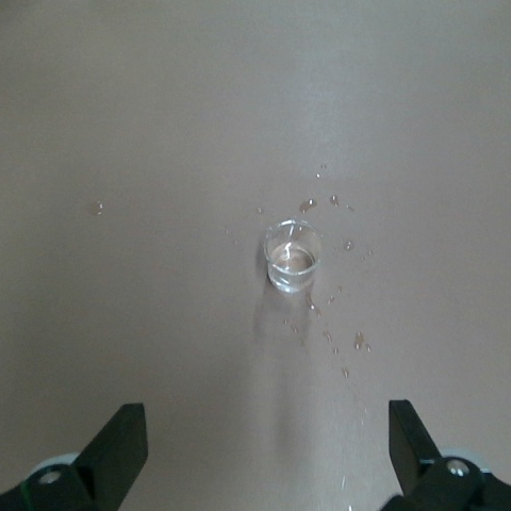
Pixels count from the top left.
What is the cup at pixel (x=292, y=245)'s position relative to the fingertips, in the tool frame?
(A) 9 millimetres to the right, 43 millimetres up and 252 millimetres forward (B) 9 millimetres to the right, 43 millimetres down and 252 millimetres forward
A

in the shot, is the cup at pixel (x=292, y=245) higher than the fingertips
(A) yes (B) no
A

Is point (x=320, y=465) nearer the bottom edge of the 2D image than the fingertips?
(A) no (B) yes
B

